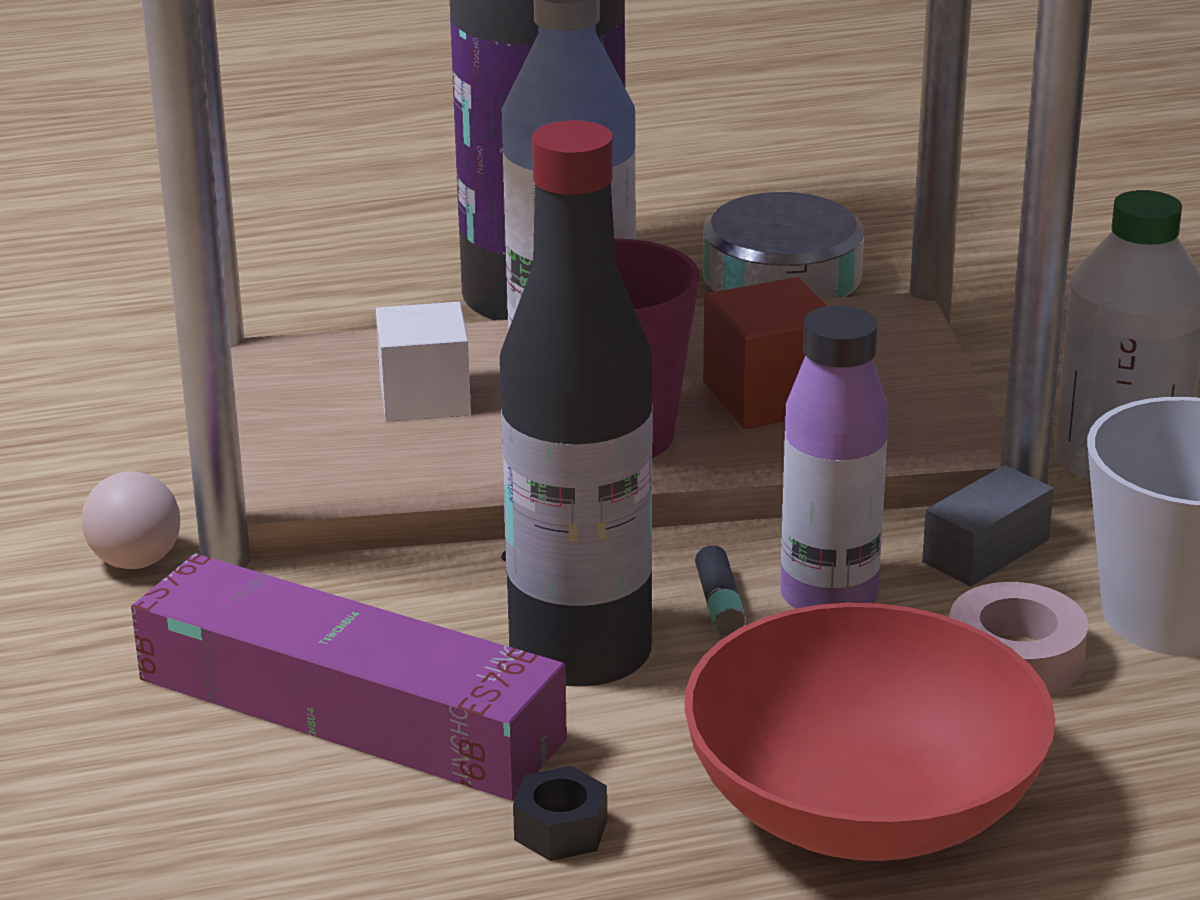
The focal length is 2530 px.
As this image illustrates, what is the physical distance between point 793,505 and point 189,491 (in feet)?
0.964

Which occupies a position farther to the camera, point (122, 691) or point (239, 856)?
point (122, 691)

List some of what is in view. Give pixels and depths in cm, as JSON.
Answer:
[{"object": "block", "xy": [423, 361], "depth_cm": 118.0}]

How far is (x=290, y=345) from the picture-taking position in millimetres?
1262

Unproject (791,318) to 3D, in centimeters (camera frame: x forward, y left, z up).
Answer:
(117.4, -8.9, 6.1)

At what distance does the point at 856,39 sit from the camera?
1.662m

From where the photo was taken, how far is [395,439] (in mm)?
1180

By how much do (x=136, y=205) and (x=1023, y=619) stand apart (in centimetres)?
62.4

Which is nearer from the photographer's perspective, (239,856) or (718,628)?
(239,856)

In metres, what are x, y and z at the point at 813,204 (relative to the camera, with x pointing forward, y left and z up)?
(1.358, -0.114, 0.132)

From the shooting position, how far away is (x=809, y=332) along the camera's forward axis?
1.028m

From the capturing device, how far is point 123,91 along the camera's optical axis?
1597mm

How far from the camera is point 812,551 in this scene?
106.6cm

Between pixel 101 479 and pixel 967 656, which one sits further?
pixel 101 479

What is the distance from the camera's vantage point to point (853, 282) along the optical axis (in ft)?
4.371

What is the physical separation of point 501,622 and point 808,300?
0.751ft

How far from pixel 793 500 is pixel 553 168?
20.1cm

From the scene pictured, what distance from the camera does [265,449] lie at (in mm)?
1173
